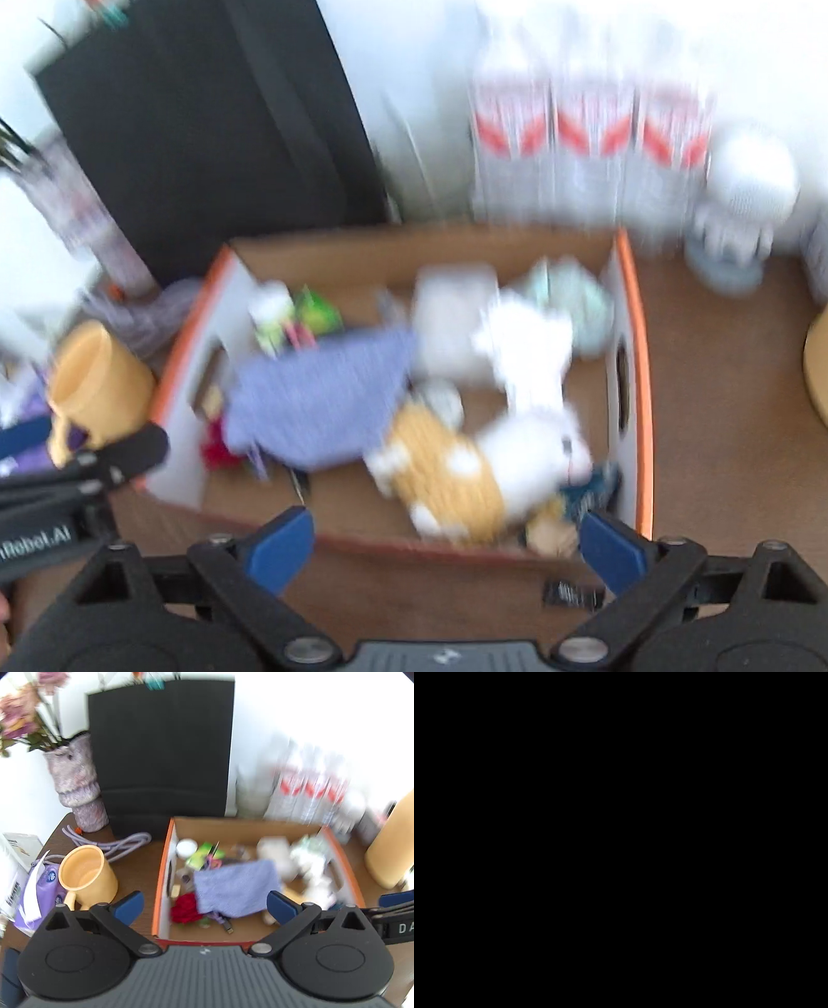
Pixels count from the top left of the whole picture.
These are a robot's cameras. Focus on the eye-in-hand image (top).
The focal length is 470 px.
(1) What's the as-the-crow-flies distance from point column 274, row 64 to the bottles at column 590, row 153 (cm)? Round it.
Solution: 24 cm
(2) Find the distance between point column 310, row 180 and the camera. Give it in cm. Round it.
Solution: 35 cm
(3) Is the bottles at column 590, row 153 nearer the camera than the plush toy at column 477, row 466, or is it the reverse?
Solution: The plush toy
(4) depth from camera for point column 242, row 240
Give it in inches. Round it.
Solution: 16 in
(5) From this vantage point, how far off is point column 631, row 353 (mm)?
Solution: 268 mm
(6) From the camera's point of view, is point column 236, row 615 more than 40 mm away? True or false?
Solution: True
